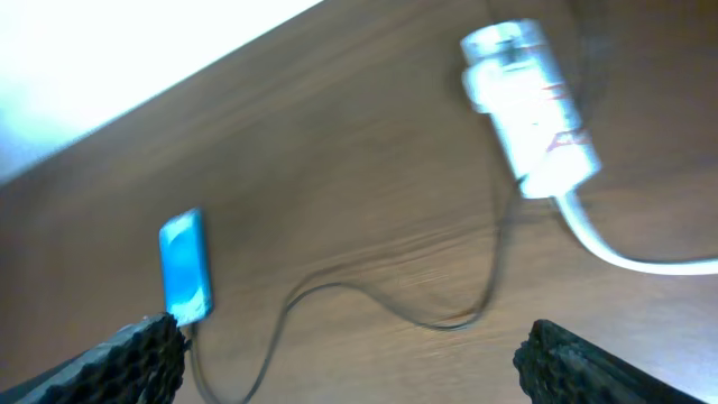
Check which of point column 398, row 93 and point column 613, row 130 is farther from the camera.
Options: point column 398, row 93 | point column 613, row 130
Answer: point column 398, row 93
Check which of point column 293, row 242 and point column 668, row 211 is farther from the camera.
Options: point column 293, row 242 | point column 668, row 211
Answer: point column 293, row 242
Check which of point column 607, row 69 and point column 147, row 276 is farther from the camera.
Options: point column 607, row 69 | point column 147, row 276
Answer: point column 147, row 276
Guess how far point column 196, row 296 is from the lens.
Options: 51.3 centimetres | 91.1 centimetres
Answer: 51.3 centimetres
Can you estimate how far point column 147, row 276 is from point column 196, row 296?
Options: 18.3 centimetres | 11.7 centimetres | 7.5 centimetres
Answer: 11.7 centimetres
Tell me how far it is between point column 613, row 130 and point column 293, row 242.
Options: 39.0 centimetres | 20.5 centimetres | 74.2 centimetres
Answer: 39.0 centimetres
